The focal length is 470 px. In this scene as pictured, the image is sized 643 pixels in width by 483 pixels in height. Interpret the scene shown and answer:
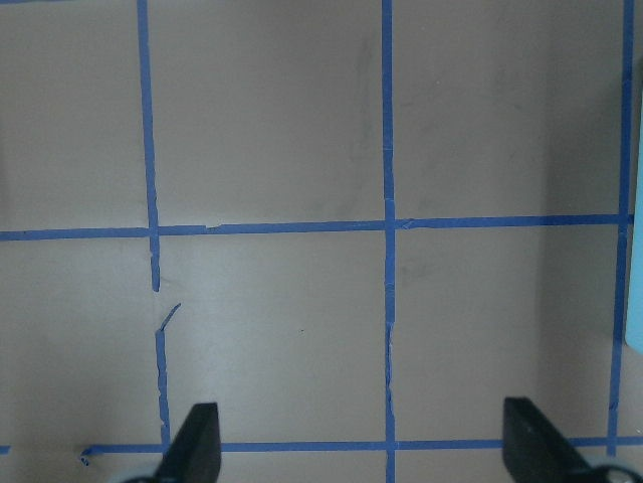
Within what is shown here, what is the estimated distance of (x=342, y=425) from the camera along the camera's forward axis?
507 millimetres

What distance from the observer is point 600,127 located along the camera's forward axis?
1.529ft

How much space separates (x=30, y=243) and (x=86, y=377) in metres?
0.157

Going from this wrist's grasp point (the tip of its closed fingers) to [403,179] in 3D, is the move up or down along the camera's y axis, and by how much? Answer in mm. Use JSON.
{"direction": "up", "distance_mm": 121}

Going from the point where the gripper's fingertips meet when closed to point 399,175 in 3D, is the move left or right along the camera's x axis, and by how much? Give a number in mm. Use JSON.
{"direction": "right", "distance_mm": 65}

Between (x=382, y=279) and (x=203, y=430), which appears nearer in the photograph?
(x=203, y=430)

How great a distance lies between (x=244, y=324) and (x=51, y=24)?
36.2 cm

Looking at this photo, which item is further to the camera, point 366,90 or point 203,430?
point 366,90

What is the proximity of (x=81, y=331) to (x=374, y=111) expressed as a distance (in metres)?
0.387

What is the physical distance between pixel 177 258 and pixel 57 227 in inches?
5.12

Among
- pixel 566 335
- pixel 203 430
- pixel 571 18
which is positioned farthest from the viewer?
pixel 566 335

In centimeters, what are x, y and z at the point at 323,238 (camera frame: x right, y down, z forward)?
(-0.1, -0.3, 48.6)

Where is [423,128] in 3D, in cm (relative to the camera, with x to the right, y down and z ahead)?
(10.1, -11.4, 47.1)

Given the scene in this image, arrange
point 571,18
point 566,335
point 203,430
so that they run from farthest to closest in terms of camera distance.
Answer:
1. point 566,335
2. point 571,18
3. point 203,430

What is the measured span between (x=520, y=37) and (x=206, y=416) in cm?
46.9

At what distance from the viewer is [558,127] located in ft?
1.532

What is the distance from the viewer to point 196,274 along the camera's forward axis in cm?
49.3

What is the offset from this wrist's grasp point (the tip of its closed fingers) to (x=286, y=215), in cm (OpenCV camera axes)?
(-5.0, -8.4, 32.4)

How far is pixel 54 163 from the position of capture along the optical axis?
0.484 meters

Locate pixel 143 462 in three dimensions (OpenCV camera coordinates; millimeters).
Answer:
(-200, 245, 518)

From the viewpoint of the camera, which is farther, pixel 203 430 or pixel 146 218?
pixel 146 218

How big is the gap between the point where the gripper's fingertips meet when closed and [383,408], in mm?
369

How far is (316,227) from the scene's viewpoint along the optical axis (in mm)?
485

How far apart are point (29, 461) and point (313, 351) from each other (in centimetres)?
34.6

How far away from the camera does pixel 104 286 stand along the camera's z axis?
1.630ft

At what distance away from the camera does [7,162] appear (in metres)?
0.485

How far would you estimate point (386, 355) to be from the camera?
498mm
